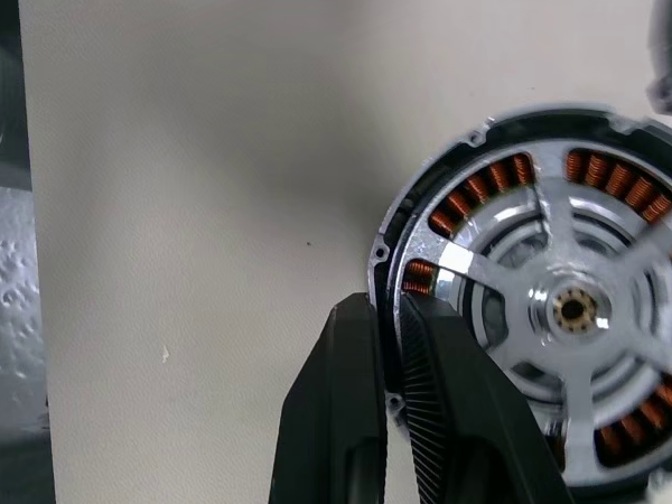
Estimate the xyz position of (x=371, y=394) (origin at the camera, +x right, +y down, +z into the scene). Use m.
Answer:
(0.005, 0.020, 0.062)

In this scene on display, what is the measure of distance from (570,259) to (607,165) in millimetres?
20

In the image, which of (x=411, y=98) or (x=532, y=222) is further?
(x=411, y=98)

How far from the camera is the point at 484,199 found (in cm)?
9.3

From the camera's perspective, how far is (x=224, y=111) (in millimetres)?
123

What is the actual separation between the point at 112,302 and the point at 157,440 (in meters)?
0.039

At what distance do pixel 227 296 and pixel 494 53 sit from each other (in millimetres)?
108

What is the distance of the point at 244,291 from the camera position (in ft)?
0.397

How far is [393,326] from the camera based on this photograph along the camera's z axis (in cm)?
9.0

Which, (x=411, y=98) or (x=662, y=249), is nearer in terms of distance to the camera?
(x=662, y=249)

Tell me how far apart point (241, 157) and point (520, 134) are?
71 millimetres

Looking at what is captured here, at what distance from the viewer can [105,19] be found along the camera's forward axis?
121 mm

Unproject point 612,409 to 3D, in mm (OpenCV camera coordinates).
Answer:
(53, 30, 85)

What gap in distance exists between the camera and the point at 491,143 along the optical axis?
0.090 meters

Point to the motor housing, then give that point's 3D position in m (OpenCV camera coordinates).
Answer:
(397, 230), at (0.013, -0.005, 0.095)

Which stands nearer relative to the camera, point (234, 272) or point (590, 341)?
point (590, 341)

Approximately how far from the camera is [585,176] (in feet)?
0.296

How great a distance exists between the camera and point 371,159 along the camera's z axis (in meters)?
0.125
